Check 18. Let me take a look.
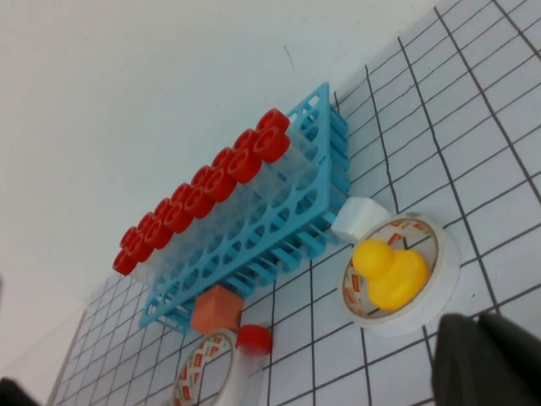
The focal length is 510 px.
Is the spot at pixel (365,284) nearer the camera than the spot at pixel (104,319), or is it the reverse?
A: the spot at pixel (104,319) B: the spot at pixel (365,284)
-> B
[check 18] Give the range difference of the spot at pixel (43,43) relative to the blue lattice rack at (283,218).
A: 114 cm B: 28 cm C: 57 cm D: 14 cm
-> D
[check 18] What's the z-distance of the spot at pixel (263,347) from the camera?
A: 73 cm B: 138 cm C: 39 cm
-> C
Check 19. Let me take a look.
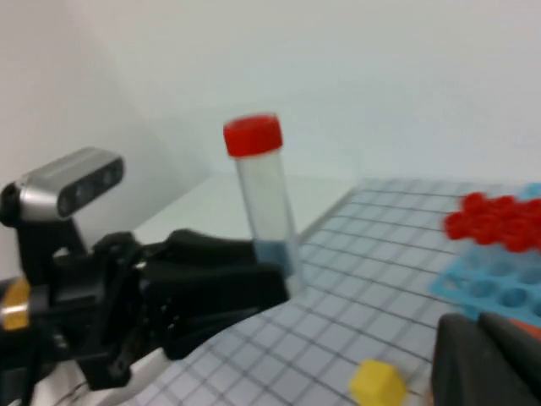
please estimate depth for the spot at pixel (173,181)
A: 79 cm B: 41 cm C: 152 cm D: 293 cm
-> C
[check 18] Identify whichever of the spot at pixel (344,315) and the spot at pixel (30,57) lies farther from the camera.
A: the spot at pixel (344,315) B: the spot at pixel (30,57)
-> B
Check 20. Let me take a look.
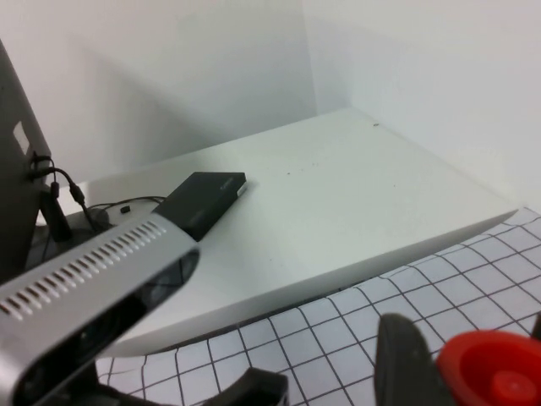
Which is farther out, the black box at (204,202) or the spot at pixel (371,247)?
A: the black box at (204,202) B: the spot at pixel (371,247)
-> A
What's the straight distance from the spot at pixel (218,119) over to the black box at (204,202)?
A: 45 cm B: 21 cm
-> A
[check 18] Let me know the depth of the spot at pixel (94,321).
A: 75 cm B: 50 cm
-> A
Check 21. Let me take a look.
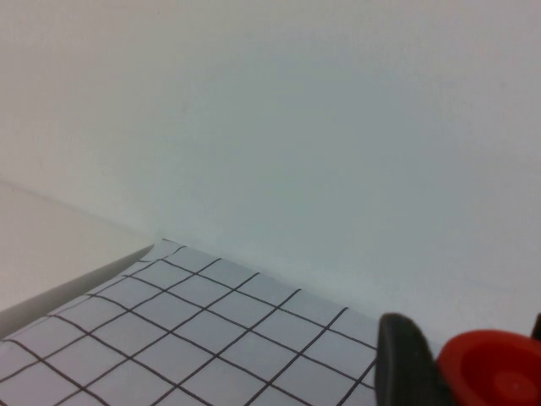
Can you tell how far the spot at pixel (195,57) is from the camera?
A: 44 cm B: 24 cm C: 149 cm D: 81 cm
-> A
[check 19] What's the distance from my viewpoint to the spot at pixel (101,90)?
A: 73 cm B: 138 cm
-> B
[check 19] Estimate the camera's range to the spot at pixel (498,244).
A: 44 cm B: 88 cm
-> A
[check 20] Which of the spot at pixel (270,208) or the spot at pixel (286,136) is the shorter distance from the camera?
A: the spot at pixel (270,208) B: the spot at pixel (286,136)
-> A
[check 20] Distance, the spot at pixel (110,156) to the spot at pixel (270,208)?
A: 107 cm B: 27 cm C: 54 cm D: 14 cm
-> C
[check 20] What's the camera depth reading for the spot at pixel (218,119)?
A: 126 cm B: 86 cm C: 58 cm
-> A
